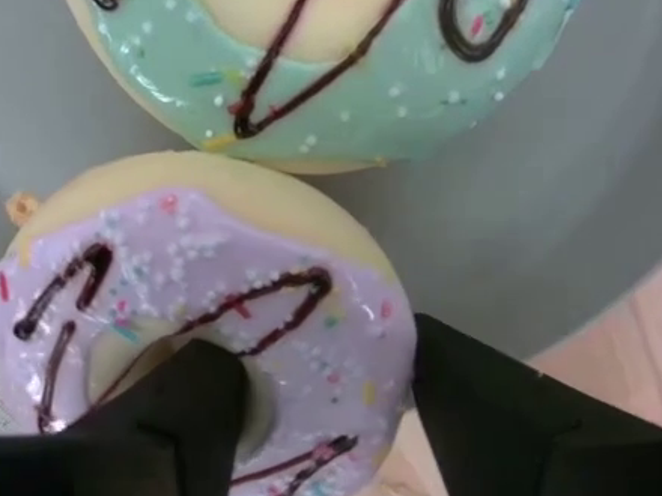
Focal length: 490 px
Looking at the wrist feed, should the fingers be moved up or down to point at the green donut at pixel column 322, row 50?
Answer:
up
